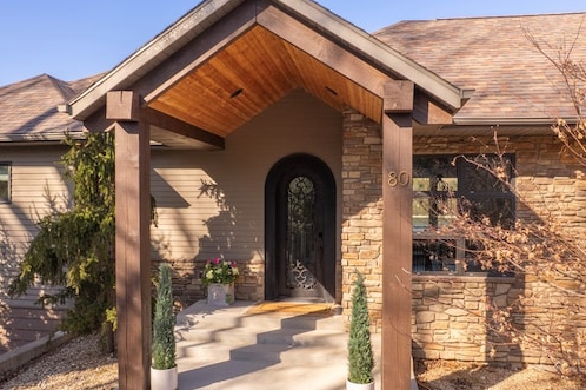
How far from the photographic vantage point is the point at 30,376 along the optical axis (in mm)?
5479

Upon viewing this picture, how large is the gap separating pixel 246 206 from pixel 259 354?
110 inches

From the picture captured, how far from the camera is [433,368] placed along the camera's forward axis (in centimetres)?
576

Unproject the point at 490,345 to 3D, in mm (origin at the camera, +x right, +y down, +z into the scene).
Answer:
(2753, 2107, 5879)

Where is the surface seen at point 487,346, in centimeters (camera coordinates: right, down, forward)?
(273, 214, 591)

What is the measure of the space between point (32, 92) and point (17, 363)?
20.1 feet

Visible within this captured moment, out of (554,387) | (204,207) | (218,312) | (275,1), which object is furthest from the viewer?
(204,207)

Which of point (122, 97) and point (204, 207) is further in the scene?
point (204, 207)

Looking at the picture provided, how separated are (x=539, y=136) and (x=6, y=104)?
32.5ft

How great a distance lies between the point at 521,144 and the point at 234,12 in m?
4.27

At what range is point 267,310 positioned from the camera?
6598 millimetres

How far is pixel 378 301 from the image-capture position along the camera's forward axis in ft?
20.0

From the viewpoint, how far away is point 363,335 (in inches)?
160

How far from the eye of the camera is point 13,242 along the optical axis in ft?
25.9

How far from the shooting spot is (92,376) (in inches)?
211

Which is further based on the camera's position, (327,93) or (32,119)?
(32,119)

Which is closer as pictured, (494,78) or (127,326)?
(127,326)

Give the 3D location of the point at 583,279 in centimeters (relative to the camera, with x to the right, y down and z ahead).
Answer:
(196, 57, 287)

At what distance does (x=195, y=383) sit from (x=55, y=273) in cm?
268

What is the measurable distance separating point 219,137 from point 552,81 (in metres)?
5.10

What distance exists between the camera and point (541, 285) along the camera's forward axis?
5.75m

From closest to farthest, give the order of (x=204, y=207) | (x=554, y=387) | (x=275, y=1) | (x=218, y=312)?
(x=275, y=1)
(x=554, y=387)
(x=218, y=312)
(x=204, y=207)

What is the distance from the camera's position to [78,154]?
5909mm
